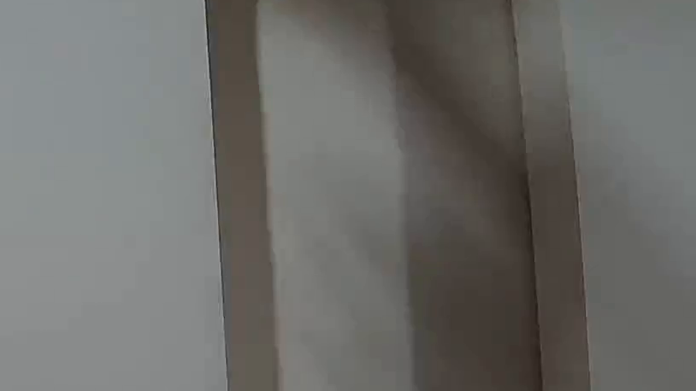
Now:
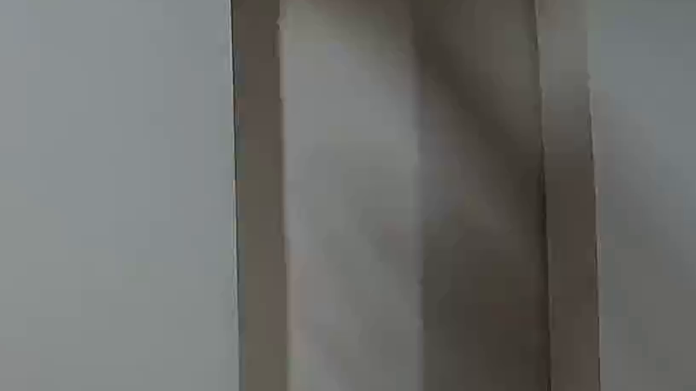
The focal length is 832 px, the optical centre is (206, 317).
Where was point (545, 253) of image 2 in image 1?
[530, 252]
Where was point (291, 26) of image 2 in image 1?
[268, 39]
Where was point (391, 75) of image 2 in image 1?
[370, 81]
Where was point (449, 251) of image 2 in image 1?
[434, 254]
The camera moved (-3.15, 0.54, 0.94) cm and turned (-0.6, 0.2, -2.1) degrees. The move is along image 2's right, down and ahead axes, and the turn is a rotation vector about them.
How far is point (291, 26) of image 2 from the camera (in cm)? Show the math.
Same point in image 1: (268, 39)
Lens distortion: small
Without the rotation = (268, 39) rotated by (0.6, -0.2, 2.1) degrees = (276, 32)
Disparity in x = 276 - 291 = -15 px
Pixels from centre = 276 - 206 = 70 px
Depth = (focal length * move right - pixels from centre * move ahead) / disparity = (832 * (-3.15) - 70 * 0.94) / (-15) = (-2620.8 - 65.8) / (-15) = -2686.6 / (-15) = 179.1 cm
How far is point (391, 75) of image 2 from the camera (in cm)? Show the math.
Same point in image 1: (370, 81)
Lens distortion: small
Without the rotation = (370, 81) rotated by (0.6, -0.2, 2.1) degrees = (376, 78)
Disparity in x = 376 - 391 = -15 px
Pixels from centre = 376 - 206 = 170 px
Depth = (focal length * move right - pixels from centre * move ahead) / disparity = (832 * (-3.15) - 170 * 0.94) / (-15) = (-2620.8 - 159.8) / (-15) = -2780.6 / (-15) = 185.4 cm
